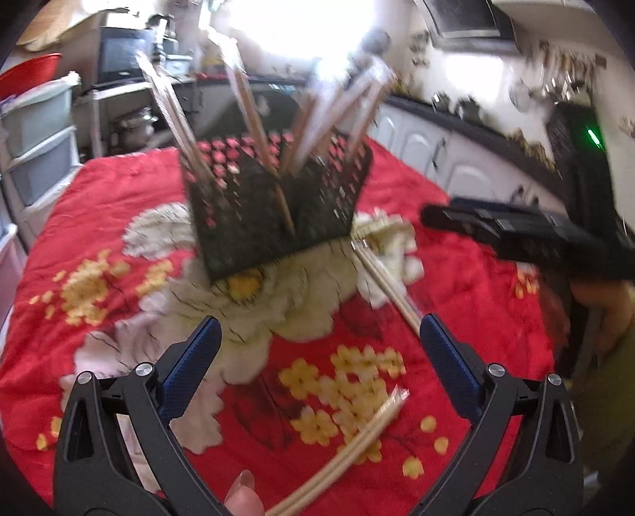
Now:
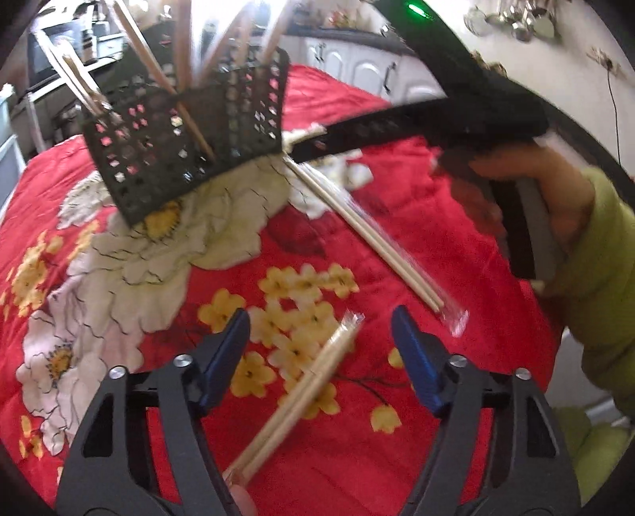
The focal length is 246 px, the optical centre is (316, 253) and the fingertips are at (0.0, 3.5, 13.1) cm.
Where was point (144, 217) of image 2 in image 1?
[226, 277]
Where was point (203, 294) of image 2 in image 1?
[283, 360]
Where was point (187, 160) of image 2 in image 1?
[273, 234]
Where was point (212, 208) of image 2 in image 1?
[292, 283]
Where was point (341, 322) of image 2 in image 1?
[390, 394]
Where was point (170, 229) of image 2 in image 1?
[252, 295]
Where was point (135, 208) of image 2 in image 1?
[218, 266]
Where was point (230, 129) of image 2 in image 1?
[312, 211]
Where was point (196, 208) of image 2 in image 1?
[277, 280]
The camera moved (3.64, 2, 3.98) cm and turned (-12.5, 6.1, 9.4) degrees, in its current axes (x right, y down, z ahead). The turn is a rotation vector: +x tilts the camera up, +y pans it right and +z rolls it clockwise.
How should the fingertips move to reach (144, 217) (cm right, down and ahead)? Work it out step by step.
In image 1: (226, 277)
Lens distortion: too large to triangulate
Estimated depth: about 16.0 cm
Right of the camera: about -13.9 cm
Down from the camera: about -2.9 cm
From the fingertips = (right, down, depth) - fingertips = (-13.9, -2.9, 16.0) - (0.0, 3.5, 13.1) = (-13.9, -6.4, 2.9) cm
Would closing now pinch that exact spot? no
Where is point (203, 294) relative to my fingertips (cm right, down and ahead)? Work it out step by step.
In image 1: (283, 360)
Lens distortion: too large to triangulate
Estimated depth: about 13.6 cm
Right of the camera: about -6.9 cm
Down from the camera: about 2.5 cm
From the fingertips = (right, down, depth) - fingertips = (-6.9, 2.5, 13.6) - (0.0, 3.5, 13.1) = (-6.9, -1.0, 0.5) cm
Would closing now pinch that exact spot? no
